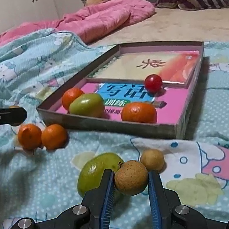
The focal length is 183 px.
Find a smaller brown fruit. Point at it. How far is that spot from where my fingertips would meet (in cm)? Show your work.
Where the fingertips would meet: at (134, 178), depth ≈ 12.9 cm
Smaller brown fruit: at (152, 160), depth ≈ 16.3 cm
Forward = object depth − fingertip depth = 16.3 − 12.9 = 3.4 cm
Right of the fingertips ≈ 1.6 cm
Down from the fingertips ≈ -0.7 cm
Straight-line distance = √(forward² + right² + down²) = √(3.4² + 1.6² + (-0.7)²) = 3.8 cm
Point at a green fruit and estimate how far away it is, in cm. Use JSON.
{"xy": [95, 174], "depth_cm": 15.2}
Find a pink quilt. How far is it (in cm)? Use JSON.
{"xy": [107, 17], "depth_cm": 79.0}
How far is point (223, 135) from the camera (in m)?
0.18
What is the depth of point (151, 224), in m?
0.14
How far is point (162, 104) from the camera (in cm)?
25.5
